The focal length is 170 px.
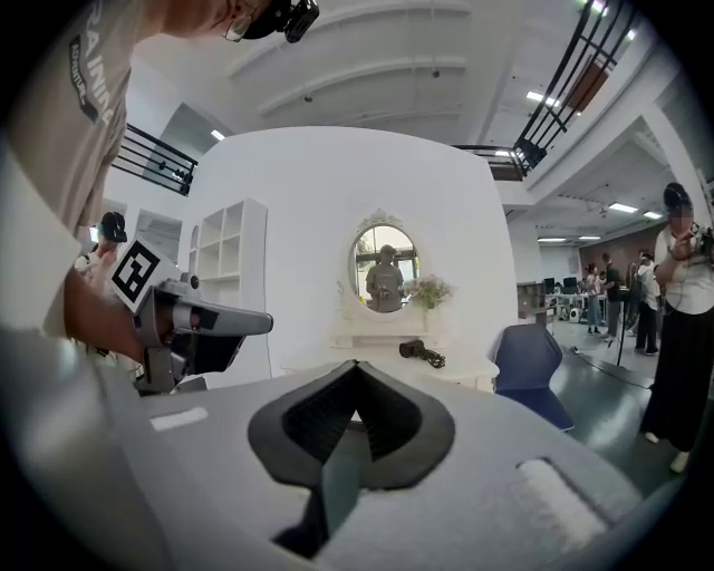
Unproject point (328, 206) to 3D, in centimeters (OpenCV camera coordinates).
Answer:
(-20.6, -54.5, 116.3)

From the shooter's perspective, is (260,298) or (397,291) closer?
(397,291)

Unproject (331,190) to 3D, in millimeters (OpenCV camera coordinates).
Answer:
(-186, -683, 1163)

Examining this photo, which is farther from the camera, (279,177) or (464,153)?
(279,177)

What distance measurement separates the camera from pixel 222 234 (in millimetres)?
1162

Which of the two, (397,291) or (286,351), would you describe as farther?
(286,351)

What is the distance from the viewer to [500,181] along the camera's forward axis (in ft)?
6.524

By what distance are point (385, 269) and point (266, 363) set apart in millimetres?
1258

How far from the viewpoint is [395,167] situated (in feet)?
3.441

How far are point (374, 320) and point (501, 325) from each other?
830mm

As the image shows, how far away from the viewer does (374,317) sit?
1.030 metres

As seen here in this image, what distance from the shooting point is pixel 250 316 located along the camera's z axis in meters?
0.161

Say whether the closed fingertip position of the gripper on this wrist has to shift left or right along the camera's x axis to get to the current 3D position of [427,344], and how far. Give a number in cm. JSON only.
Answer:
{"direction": "right", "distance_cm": 38.2}

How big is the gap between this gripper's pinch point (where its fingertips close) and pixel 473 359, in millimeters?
782

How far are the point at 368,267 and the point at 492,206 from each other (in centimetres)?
94.9

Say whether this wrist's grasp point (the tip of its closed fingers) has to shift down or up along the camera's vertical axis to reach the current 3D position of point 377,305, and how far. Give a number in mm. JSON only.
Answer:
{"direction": "down", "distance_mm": 97}

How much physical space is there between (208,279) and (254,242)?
576 mm

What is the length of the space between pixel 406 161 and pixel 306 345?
1.527 m

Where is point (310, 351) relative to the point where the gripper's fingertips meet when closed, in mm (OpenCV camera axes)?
(-264, 363, 823)

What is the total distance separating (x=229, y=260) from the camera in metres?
1.181

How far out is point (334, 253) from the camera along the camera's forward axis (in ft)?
3.717

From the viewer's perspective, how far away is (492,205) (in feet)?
2.949

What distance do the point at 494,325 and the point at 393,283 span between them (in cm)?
71.3

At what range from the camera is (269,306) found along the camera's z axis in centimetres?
128.5

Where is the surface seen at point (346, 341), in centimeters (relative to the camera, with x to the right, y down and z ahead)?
(-6.1, 35.5, 95.1)
